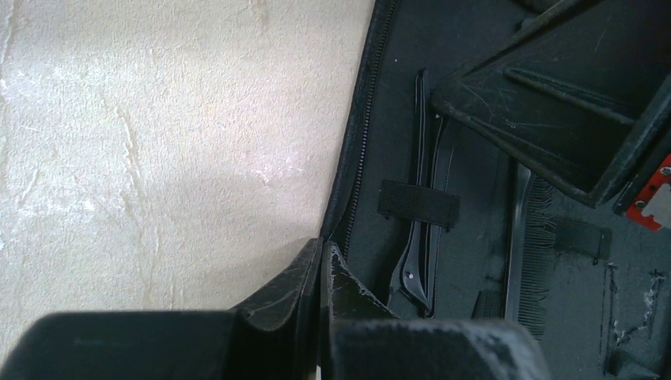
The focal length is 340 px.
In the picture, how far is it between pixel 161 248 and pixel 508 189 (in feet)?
0.548

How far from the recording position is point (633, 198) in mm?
89

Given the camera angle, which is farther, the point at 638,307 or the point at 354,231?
the point at 638,307

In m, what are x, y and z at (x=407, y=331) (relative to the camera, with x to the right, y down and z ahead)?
(0.006, 0.013, 0.032)

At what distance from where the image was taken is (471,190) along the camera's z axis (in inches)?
6.77

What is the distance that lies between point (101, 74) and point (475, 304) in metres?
0.196

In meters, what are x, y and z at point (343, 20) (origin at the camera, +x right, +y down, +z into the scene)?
(0.001, -0.083, 0.163)

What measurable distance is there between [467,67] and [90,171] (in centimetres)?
15.3

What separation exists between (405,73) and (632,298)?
0.175 metres

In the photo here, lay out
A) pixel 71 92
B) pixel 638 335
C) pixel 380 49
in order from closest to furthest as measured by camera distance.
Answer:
pixel 71 92 → pixel 380 49 → pixel 638 335

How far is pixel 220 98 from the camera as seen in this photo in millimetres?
145

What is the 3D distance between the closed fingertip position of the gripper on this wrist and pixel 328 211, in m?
0.017

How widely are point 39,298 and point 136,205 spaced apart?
1.81 inches

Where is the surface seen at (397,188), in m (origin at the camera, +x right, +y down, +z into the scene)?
(0.027, -0.002, 0.162)

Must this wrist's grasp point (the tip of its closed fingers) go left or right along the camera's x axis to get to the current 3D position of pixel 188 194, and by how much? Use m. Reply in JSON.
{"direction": "left", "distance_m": 0.055}

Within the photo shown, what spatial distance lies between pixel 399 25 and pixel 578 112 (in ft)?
0.313

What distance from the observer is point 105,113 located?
0.430 feet

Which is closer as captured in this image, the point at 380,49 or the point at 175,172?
the point at 175,172

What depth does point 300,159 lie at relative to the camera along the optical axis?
15.5 cm

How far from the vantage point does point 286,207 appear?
0.501 ft

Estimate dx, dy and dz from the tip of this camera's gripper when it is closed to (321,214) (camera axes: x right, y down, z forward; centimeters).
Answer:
(-0.1, -1.4, 0.9)

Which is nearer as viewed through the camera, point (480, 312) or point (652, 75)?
point (652, 75)

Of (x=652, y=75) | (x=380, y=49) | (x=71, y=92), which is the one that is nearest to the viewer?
(x=652, y=75)

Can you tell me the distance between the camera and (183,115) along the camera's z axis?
0.459 feet

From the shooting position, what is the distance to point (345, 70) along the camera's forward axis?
163 mm

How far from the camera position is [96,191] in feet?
0.425

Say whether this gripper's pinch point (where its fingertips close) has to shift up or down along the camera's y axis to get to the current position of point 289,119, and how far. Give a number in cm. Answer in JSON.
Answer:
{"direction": "up", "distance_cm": 5.7}
